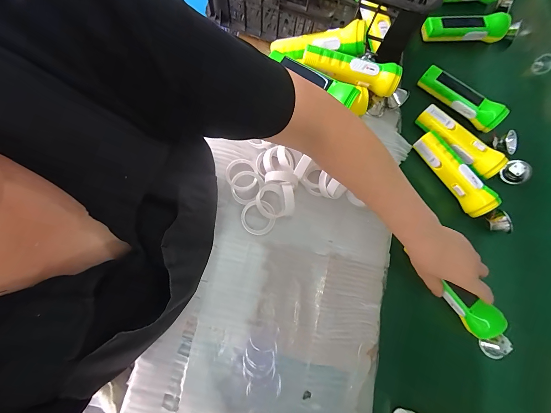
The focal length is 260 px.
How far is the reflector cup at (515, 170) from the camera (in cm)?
46.0
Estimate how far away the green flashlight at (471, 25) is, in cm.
54.2
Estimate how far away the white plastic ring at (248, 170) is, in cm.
42.8
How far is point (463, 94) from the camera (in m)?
0.47
